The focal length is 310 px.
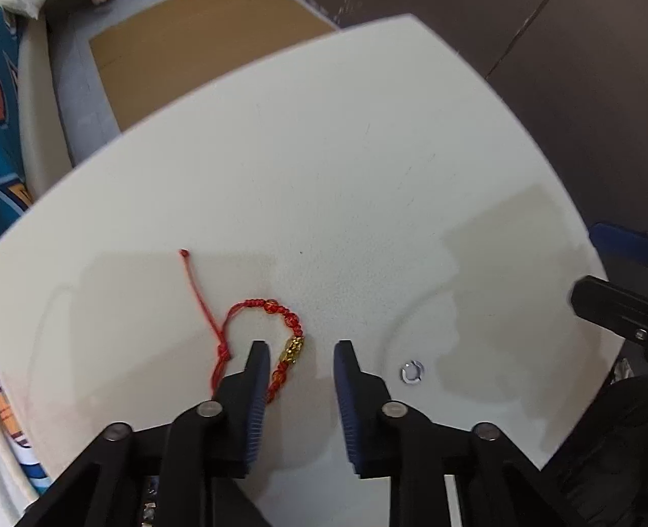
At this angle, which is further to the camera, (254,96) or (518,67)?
(518,67)

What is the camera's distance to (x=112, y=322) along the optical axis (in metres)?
0.141

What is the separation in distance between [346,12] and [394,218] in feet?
2.854

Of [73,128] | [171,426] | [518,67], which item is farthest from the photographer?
[73,128]

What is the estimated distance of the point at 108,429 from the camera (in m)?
0.058

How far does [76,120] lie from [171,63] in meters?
0.318

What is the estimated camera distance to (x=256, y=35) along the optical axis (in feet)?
2.374

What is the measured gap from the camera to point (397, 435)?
6.8 centimetres

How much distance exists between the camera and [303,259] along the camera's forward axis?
0.537 feet

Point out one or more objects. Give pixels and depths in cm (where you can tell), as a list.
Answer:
- red braided bracelet (270, 318)
- white table (348, 170): 17.7 cm
- gold bead (293, 351): 15.2 cm
- small silver ring (412, 371)

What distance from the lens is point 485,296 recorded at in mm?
175

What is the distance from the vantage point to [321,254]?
166mm

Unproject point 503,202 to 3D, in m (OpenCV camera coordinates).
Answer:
(0.125, -0.042, 0.189)

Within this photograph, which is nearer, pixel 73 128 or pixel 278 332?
pixel 278 332

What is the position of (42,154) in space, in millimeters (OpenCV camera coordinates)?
(-476, -194, 347)

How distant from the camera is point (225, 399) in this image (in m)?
0.081

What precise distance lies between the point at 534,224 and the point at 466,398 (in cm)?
13.1

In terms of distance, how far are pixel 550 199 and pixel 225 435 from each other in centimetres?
25.9
